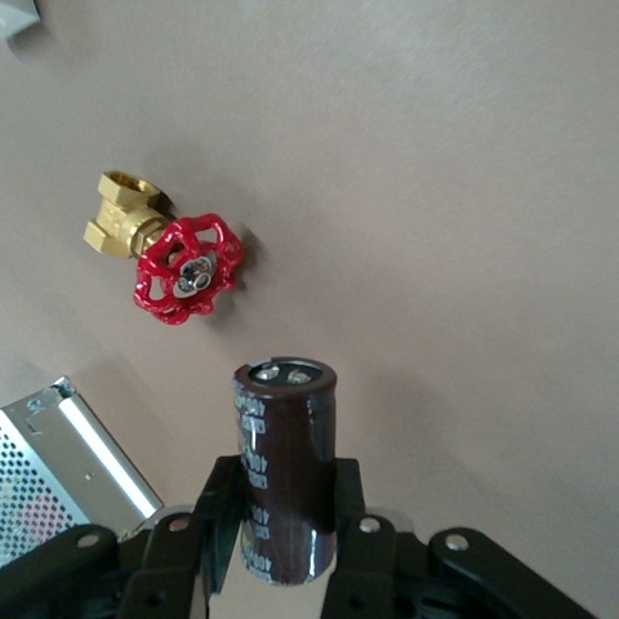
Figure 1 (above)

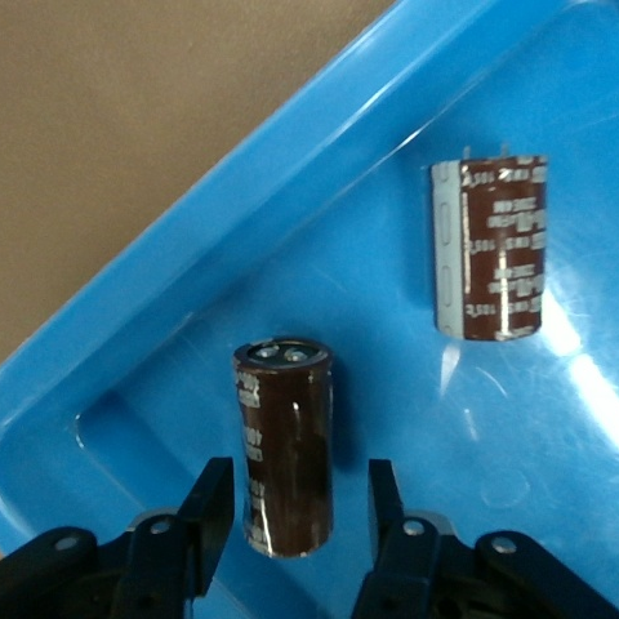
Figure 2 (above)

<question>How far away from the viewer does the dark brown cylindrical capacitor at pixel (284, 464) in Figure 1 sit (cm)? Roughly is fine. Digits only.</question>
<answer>14</answer>
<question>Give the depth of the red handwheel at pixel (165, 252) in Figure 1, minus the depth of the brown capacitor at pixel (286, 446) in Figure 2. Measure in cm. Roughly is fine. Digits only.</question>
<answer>6</answer>
